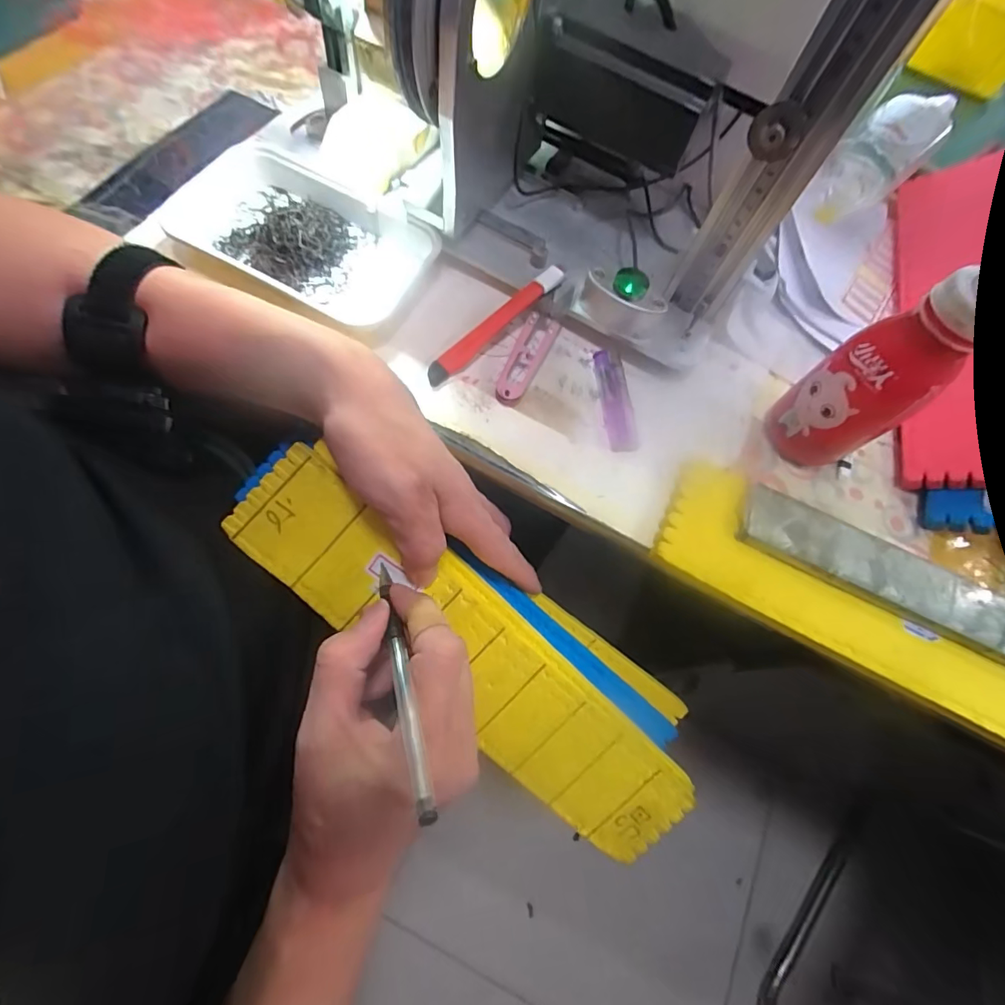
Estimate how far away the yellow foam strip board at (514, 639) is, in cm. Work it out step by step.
Edge pixels: (264, 461), (686, 814)
Physical size ≈ 34.2 cm
Size in pixels = sqrt((686 - 264)^2 + (814 - 461)^2) = 550 px
Focal length ≈ 480 px
Depth = focal length * physical size / size in pixels = 480 * 34.2 / 550 = 29.8 cm
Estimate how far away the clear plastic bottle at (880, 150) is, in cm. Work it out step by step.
Edge pixels: (814, 217), (954, 95)
Physical size ≈ 16.2 cm
Size in pixels = sqrt((954 - 814)^2 + (217 - 95)^2) = 186 px
Depth = focal length * physical size / size in pixels = 480 * 16.2 / 186 = 41.8 cm
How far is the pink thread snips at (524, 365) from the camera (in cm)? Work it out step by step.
Edge pixels: (549, 316), (501, 403)
Physical size ≈ 6.7 cm
Size in pixels = sqrt((549 - 501)^2 + (403 - 316)^2) = 99 px
Depth = focal length * physical size / size in pixels = 480 * 6.7 / 99 = 32.5 cm
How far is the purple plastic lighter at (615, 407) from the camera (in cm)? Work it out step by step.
Edge pixels: (605, 349), (624, 452)
Physical size ≈ 7.1 cm
Size in pixels = sqrt((624 - 605)^2 + (452 - 349)^2) = 105 px
Depth = focal length * physical size / size in pixels = 480 * 7.1 / 105 = 32.5 cm
